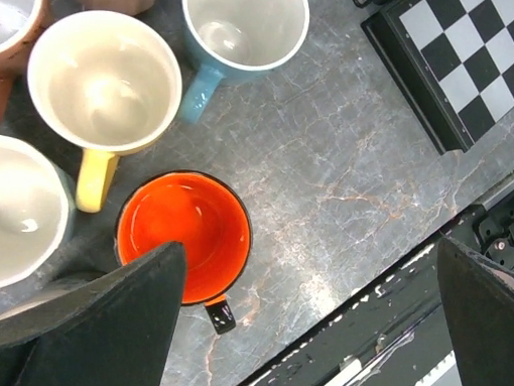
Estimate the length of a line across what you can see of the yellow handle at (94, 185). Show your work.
Real size ≈ 3.8 cm
Opposite edges: (89, 212), (101, 151)
Apparent size = √((101 - 89)² + (212 - 151)²) = 62 px
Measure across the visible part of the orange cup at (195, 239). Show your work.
Real size ≈ 8.8 cm
Opposite edges: (132, 193), (241, 273)
Apparent size = √((241 - 132)² + (273 - 193)²) = 135 px
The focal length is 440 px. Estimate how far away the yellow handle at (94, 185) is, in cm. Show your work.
Depth = focal length · real size / apparent size = 440 · 3.8 / 62 = 27.0 cm
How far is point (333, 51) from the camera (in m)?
0.413
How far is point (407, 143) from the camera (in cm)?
44.6
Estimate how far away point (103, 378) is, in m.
0.091
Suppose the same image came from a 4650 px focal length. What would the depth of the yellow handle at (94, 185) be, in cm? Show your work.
Depth = focal length · real size / apparent size = 4650 · 3.8 / 62 = 285.0 cm
